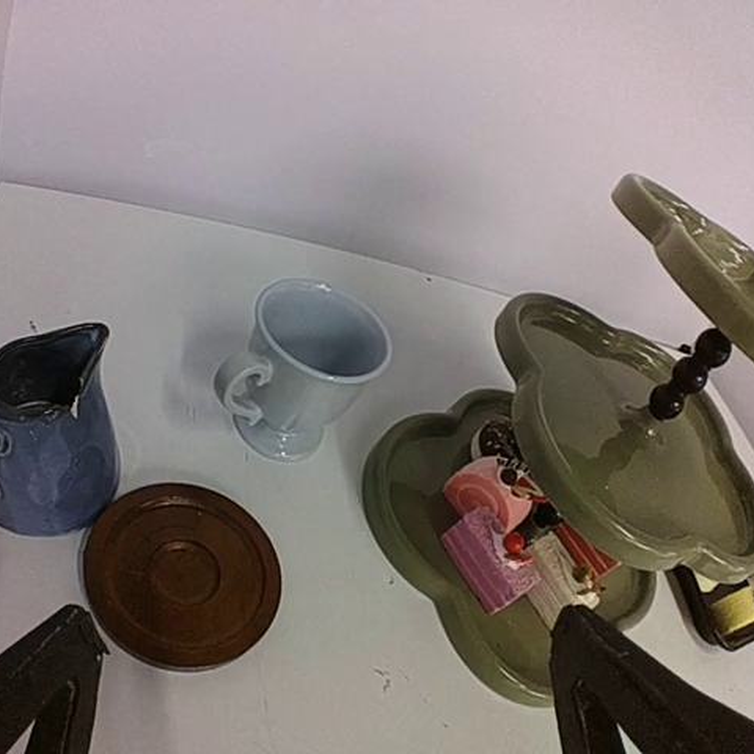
[request] If a finger tracing straight across the picture must touch the pale mug near (318, 346) before the dark blue mug near (38, 443), does it start from the left or right?
[reply] Right
[request] Sweeping sideways from the photo's centre, which direction gets you to the edge without ever passing the dark blue mug near (38, 443), left or right?
[reply] Right
[request] Would the brown saucer near (181, 572) be left of centre in a horizontally flipped copy of this image?
[reply] No
[request] Seen through the back of a slide of this image, which side holds the brown saucer near (181, 572), right or left?
[reply] Right
